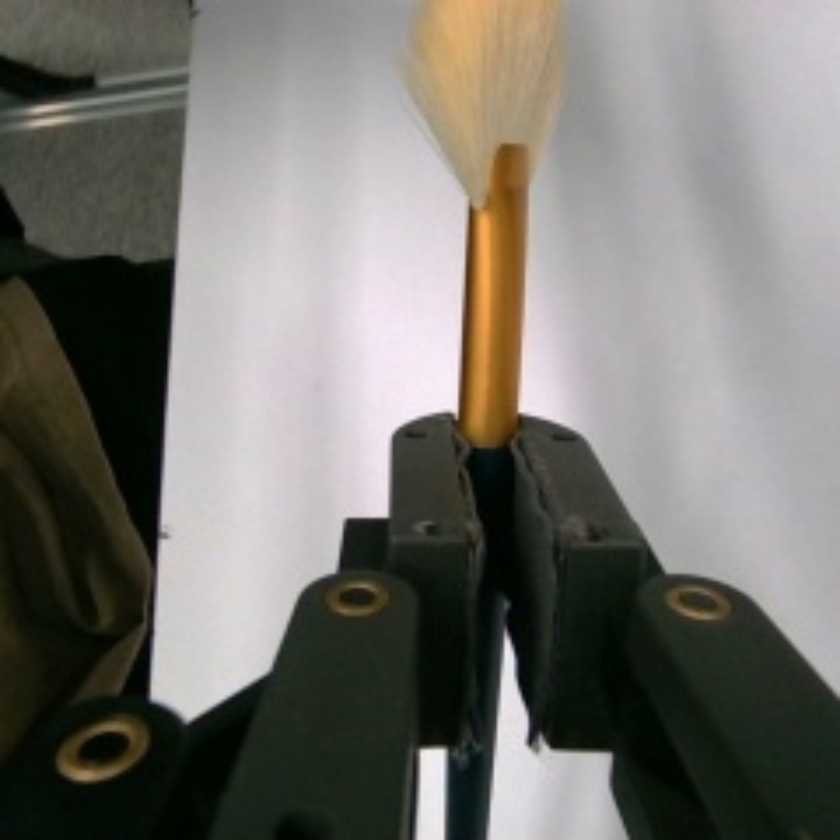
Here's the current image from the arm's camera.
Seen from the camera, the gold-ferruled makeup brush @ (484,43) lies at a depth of 8.5 cm.
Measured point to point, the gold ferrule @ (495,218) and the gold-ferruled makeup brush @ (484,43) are 1.9 cm apart.
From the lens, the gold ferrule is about 8.9 cm away.
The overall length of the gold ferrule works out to 3.5 cm.
